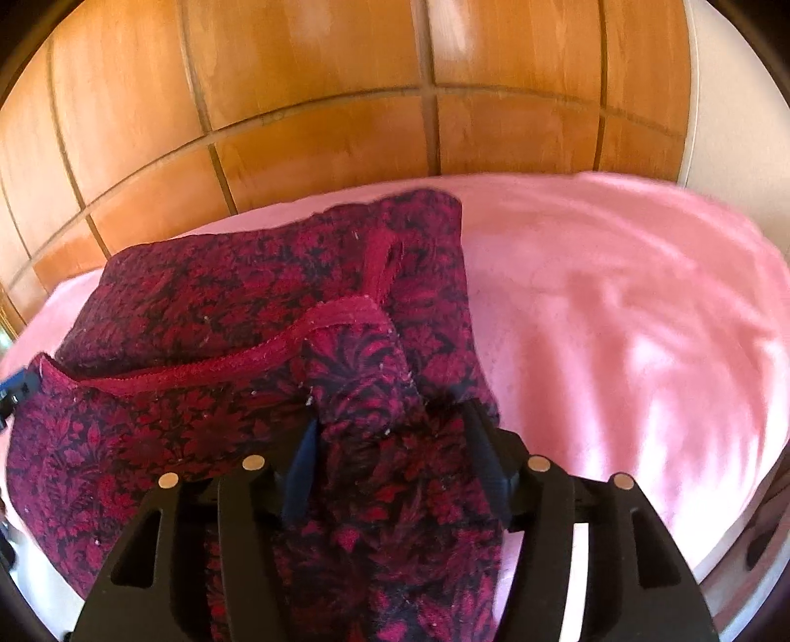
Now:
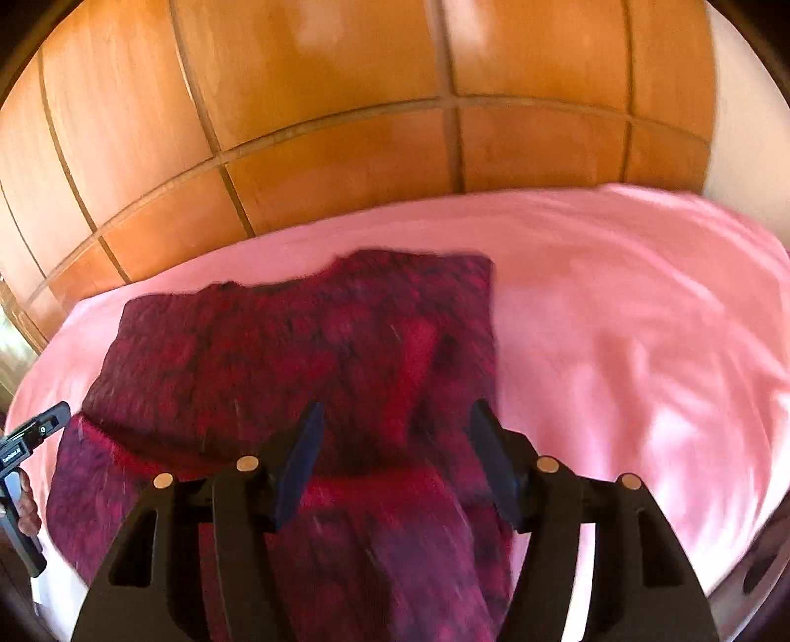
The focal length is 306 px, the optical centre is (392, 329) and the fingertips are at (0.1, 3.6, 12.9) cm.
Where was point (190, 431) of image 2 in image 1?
[158, 342]
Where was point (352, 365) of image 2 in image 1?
[319, 273]
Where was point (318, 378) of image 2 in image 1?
[286, 287]
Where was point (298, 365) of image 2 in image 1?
[268, 279]
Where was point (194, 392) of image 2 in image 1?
[166, 311]
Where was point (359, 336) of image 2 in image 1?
[326, 248]
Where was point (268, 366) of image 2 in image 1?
[239, 283]
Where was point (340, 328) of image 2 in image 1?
[309, 243]
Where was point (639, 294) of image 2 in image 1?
[610, 248]
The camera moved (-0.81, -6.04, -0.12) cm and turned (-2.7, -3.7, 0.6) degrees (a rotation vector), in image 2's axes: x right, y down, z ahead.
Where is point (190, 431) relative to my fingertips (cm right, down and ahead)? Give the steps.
In image 1: (158, 342)
Lens distortion: too large to triangulate
Depth by eye ~ 15.4 cm
Right of the camera ~ -12.7 cm
Down from the camera ~ 6.4 cm
From the fingertips = (right, down, depth) - fingertips = (-12.7, 6.4, 15.4) - (0.1, 3.6, 12.9) = (-12.8, 2.8, 2.5) cm
Is that point where the fingertips would close? no
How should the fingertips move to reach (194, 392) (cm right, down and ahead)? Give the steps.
In image 1: (166, 311)
Lens distortion: too large to triangulate
Depth by eye ~ 16.9 cm
Right of the camera ~ -13.1 cm
Down from the camera ~ 4.2 cm
From the fingertips = (right, down, depth) - fingertips = (-13.1, 4.2, 16.9) - (0.1, 3.6, 12.9) = (-13.2, 0.6, 4.0) cm
Is that point where the fingertips would close? no
